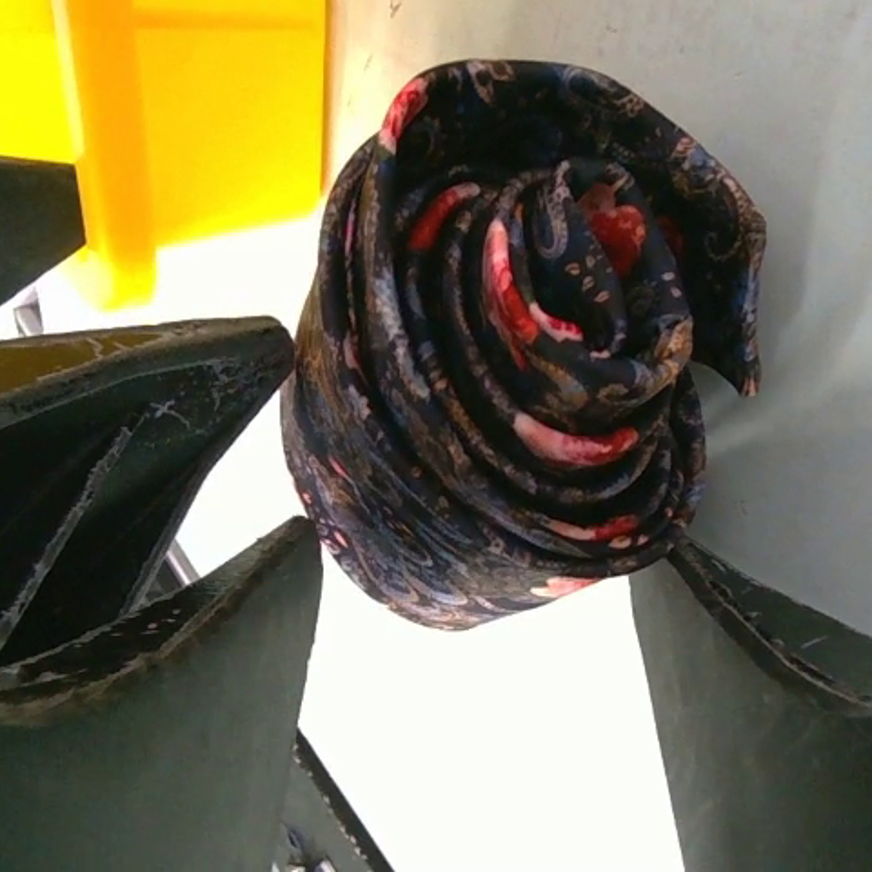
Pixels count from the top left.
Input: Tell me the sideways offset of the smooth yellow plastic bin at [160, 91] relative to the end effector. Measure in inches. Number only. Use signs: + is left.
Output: +2.4
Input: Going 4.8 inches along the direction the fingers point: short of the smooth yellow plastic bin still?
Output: No
